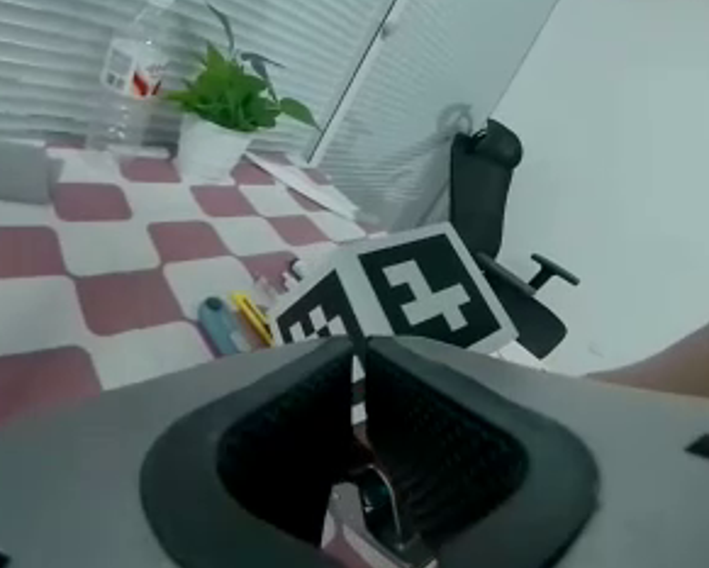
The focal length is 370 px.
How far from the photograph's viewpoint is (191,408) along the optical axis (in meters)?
0.08

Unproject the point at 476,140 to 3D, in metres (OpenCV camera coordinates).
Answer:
(0.524, -0.584, 1.418)

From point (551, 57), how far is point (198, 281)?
179.3cm

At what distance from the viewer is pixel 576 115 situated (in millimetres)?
1417

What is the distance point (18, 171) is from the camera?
0.30 meters

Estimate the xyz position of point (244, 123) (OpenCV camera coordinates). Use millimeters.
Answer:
(-145, -201, 430)

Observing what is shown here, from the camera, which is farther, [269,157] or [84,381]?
[269,157]

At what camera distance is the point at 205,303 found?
332 mm

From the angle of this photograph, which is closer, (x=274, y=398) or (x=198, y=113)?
(x=274, y=398)

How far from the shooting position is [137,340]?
28.5cm

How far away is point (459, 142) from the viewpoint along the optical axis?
1.38m

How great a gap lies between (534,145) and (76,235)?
1775 mm

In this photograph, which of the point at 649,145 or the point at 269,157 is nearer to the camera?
the point at 269,157

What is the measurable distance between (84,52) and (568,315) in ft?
6.70

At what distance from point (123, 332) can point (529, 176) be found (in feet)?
5.77

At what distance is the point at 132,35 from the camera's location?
0.970ft

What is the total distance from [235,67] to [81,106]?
0.22 metres

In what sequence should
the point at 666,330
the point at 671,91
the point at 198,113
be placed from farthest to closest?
1. the point at 666,330
2. the point at 671,91
3. the point at 198,113

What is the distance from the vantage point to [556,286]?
172.4 cm

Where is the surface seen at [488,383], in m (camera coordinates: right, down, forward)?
(0.031, 0.024, 0.087)

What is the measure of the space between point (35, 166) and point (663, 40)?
2183 millimetres

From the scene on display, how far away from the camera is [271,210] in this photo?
0.54 m

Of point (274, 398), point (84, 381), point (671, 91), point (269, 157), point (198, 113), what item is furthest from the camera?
point (671, 91)
